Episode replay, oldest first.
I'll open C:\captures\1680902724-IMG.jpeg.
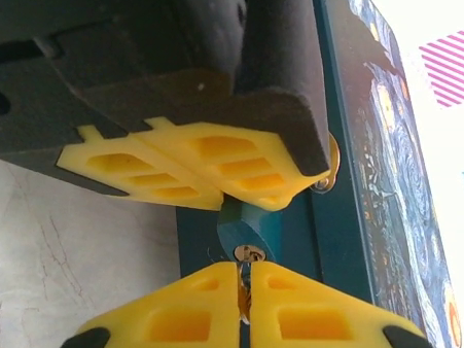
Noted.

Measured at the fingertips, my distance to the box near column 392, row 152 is 104 millimeters.
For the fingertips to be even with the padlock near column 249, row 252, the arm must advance 12 millimeters.
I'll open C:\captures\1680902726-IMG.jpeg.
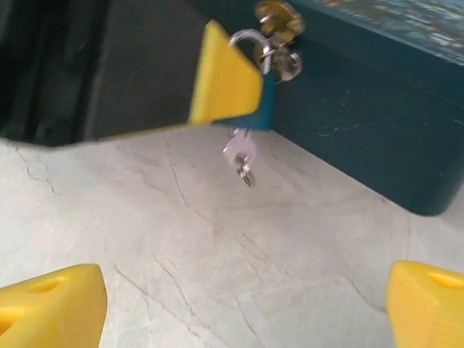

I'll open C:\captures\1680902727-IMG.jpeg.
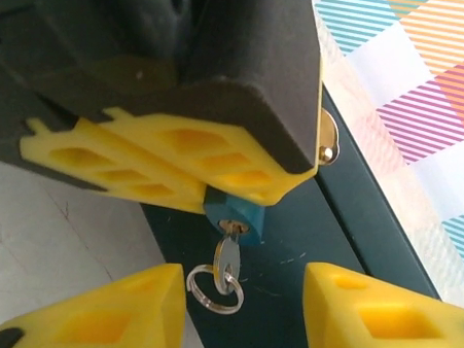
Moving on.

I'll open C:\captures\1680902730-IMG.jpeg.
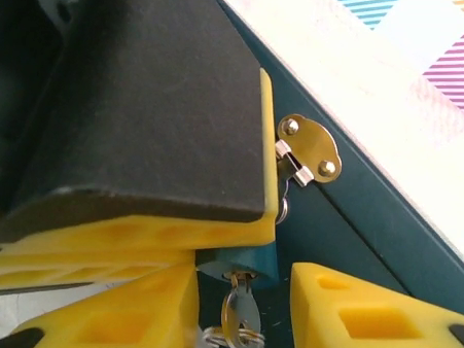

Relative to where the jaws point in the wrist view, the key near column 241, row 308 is 5 millimeters down.
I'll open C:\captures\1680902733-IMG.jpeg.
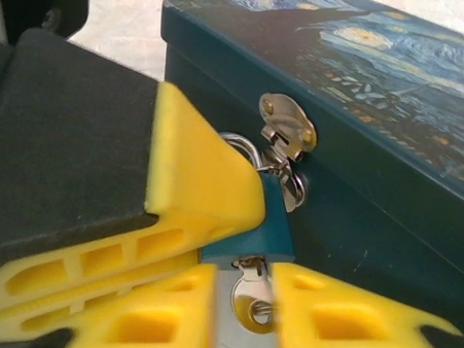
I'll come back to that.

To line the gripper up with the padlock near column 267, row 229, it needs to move 6 millimeters right.
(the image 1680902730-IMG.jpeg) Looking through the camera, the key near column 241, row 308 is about 93 millimeters away.
